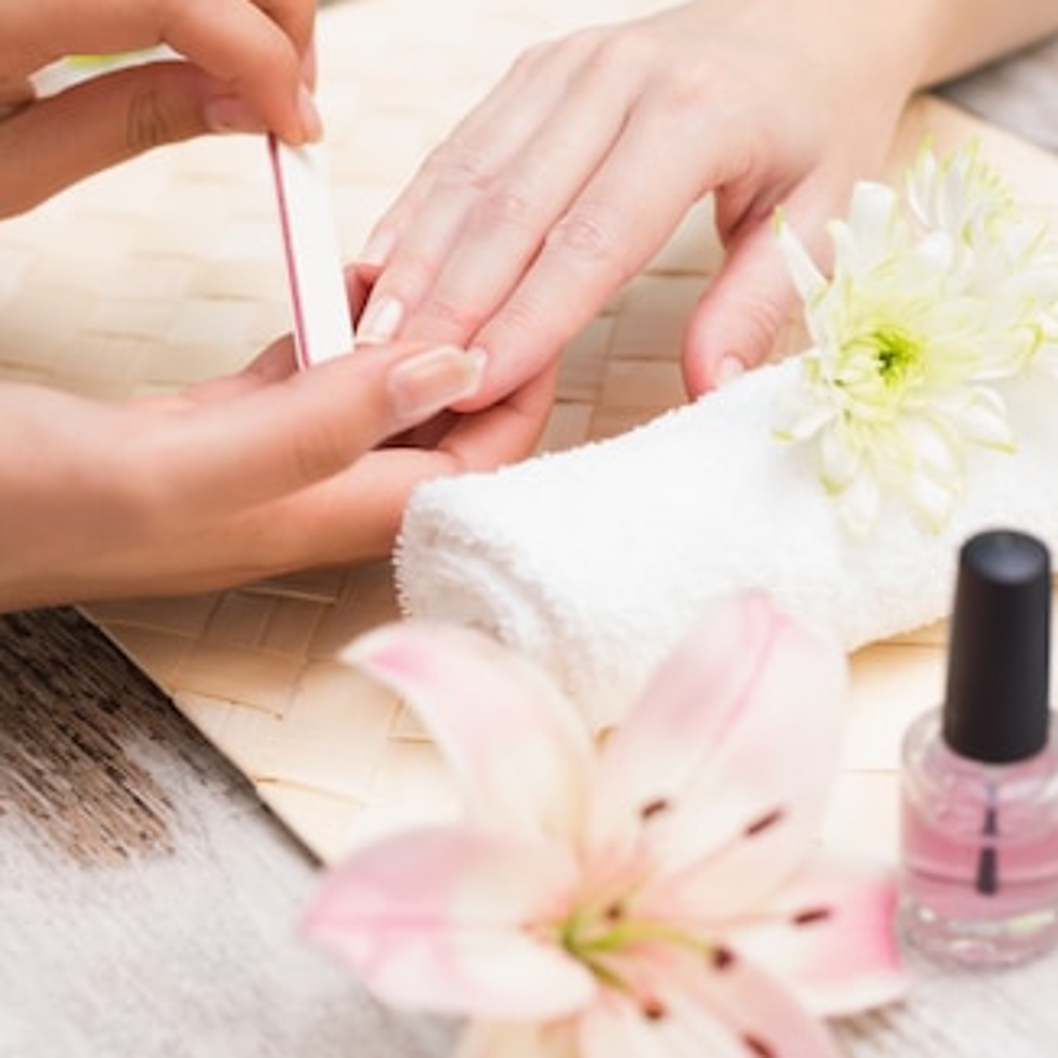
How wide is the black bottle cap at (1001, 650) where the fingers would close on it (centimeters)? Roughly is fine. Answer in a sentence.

Side to side, the width of the black bottle cap at (1001, 650) is about 2 centimeters.

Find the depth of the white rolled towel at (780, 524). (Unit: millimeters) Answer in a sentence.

The z-distance from the camera to the white rolled towel at (780, 524) is 736 millimeters.

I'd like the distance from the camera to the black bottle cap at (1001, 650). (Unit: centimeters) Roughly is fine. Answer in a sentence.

Measured from the camera, the black bottle cap at (1001, 650) is 65 centimeters away.

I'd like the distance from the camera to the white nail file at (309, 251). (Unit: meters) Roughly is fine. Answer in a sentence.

The white nail file at (309, 251) is at a depth of 0.79 meters.

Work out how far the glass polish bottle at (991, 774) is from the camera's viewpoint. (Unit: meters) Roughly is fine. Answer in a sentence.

Seen from the camera, the glass polish bottle at (991, 774) lies at a depth of 0.67 meters.

